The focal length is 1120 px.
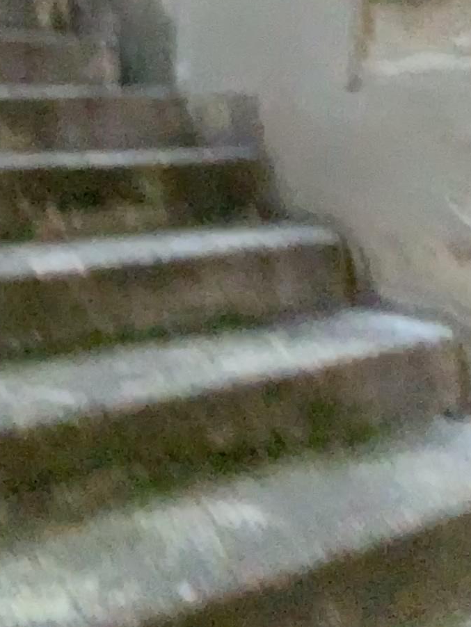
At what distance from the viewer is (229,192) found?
2.67m

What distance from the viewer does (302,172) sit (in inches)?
99.4

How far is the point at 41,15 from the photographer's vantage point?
121 inches

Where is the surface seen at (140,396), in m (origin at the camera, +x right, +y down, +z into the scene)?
(-0.15, 0.13, 1.73)

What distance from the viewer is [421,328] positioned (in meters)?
2.28

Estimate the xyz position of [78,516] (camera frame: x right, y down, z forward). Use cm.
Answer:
(-23, 29, 163)

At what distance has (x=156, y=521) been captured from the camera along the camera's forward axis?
1614 mm

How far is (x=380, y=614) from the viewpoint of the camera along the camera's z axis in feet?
5.39

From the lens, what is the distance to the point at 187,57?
2.83m

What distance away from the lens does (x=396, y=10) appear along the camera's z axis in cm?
226

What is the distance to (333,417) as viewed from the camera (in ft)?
6.59

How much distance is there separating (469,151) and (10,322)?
93 centimetres

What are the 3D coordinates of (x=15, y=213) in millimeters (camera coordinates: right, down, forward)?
(-451, -203, 2259)
